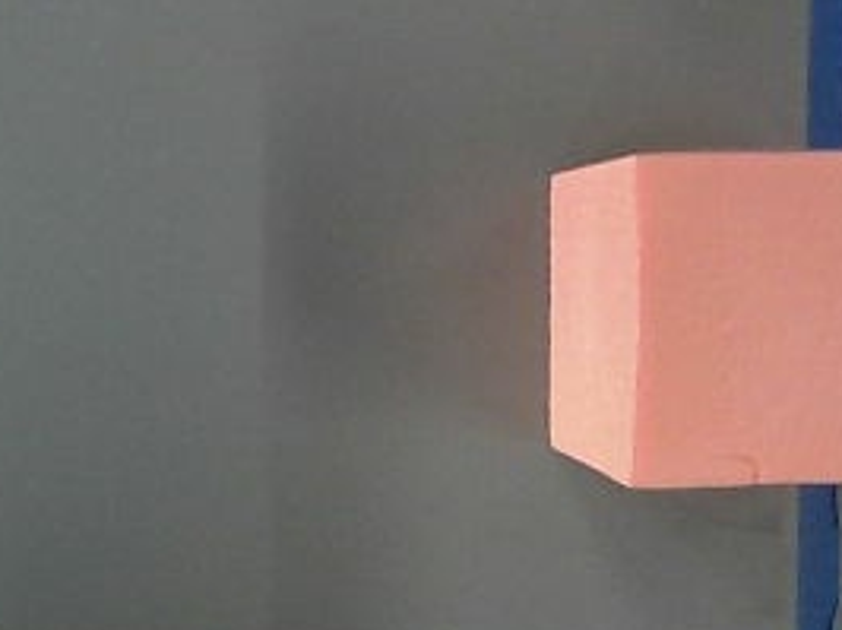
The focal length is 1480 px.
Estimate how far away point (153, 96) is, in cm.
32.2
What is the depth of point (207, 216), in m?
0.324
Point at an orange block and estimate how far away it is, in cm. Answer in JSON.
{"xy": [751, 302], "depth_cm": 26.8}
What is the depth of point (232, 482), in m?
0.327
